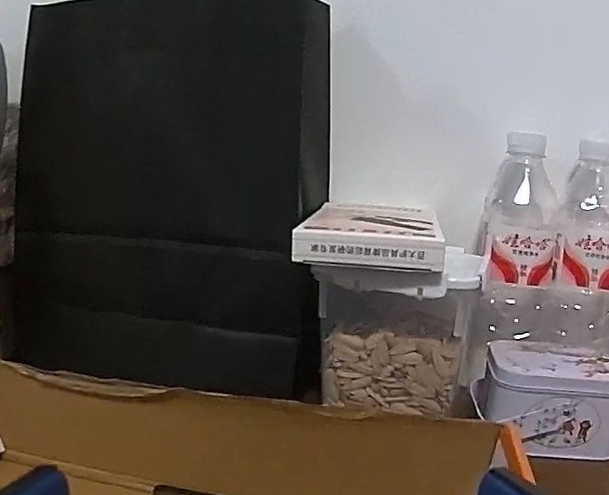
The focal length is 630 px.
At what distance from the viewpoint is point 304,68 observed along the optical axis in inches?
16.47

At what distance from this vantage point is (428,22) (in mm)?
510

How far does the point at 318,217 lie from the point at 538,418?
8.21 inches

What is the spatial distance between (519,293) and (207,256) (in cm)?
24.4

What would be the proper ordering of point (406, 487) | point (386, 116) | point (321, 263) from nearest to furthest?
point (406, 487)
point (321, 263)
point (386, 116)

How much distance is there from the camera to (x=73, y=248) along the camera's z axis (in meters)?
0.485

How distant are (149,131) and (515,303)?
1.027ft

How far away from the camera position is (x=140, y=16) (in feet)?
1.491

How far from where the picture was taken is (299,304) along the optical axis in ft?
1.461

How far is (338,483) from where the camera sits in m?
0.317

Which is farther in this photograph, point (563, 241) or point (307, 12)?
point (563, 241)

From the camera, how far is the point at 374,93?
1.741 feet

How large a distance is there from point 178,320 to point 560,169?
0.340 m

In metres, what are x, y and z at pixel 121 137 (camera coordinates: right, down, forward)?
(-0.141, -0.088, 0.469)

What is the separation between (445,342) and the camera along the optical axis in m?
0.419

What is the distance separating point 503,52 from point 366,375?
0.970 ft

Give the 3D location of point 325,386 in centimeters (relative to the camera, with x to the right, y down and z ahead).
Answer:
(1.5, 10.0, 44.7)

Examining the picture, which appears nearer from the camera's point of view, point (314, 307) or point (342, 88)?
point (314, 307)

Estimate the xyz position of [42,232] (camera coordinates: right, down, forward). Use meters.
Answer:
(-0.217, -0.016, 0.492)

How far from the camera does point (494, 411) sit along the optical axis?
1.350ft

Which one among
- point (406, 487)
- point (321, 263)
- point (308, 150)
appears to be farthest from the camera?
point (308, 150)

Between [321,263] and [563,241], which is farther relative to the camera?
[563,241]
